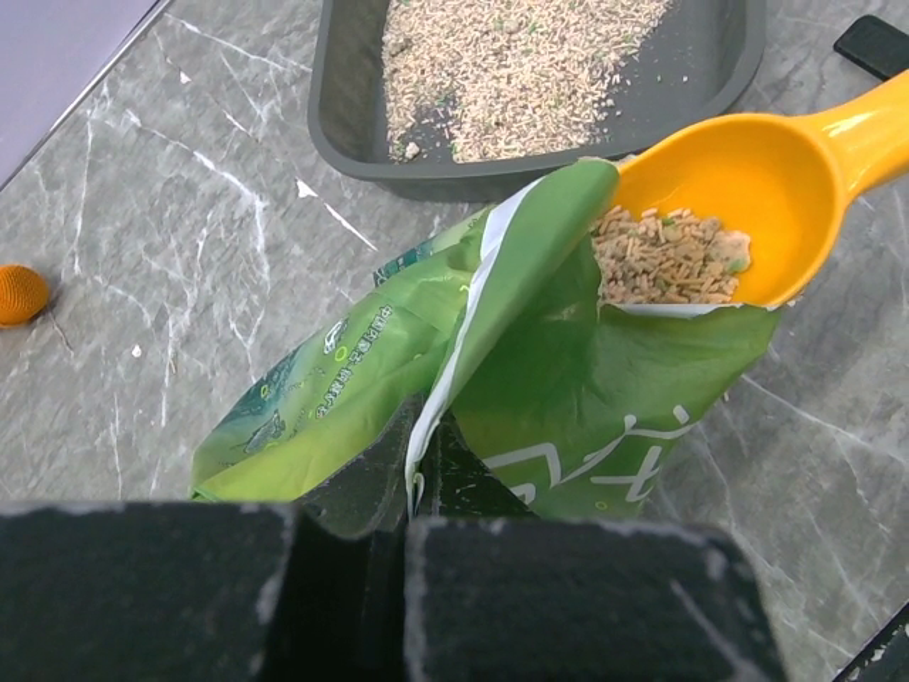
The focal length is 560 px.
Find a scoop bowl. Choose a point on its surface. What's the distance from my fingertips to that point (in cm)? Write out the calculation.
Where the fingertips would meet: pixel (430, 410), depth ≈ 14.9 cm
Scoop bowl: pixel (739, 199), depth ≈ 17.4 cm
Forward = object depth − fingertip depth = 17.4 − 14.9 = 2.5 cm
Right of the fingertips ≈ 9.7 cm
Down from the fingertips ≈ -6.4 cm
Distance = √(forward² + right² + down²) = √(2.5² + 9.7² + (-6.4)²) = 11.9 cm
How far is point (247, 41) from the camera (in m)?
0.480
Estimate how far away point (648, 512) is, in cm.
28.2
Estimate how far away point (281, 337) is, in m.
0.383
